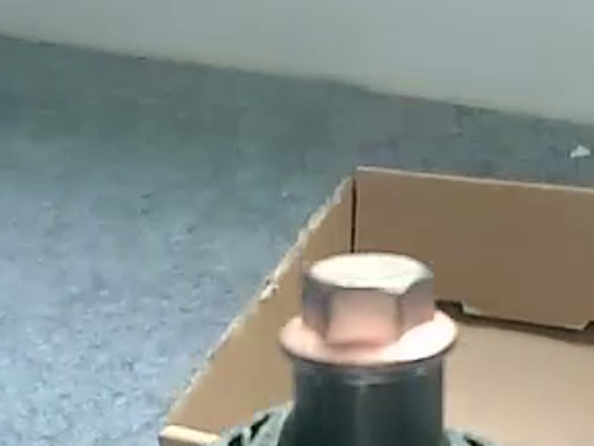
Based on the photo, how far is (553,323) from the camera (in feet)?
1.15

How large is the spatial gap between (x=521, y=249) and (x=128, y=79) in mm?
360

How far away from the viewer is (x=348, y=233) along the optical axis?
0.38 meters

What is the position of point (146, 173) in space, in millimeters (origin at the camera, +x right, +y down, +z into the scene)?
(-80, -26, 520)

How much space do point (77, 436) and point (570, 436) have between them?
180 mm

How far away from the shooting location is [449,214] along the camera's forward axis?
36.2 centimetres

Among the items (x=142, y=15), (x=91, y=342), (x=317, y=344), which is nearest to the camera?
(x=317, y=344)

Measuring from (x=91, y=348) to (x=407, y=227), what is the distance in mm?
141

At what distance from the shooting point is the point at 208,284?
423mm

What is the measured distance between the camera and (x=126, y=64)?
656mm

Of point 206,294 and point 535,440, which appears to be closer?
point 535,440

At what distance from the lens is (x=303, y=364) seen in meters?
0.11

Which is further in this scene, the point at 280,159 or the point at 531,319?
the point at 280,159

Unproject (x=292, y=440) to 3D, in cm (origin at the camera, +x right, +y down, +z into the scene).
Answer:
(-0.1, 2.7, 11.3)

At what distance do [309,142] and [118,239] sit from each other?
4.75 inches

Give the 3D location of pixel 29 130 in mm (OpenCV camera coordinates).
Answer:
(-159, -55, 589)

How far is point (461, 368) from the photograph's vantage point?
1.129ft

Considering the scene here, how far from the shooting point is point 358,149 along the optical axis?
1.665 feet

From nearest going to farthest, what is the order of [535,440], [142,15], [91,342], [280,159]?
1. [535,440]
2. [91,342]
3. [280,159]
4. [142,15]

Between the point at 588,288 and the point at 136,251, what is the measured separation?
219 mm

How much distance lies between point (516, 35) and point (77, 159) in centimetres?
25.6

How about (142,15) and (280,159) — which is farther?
(142,15)

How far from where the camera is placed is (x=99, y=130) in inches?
22.65
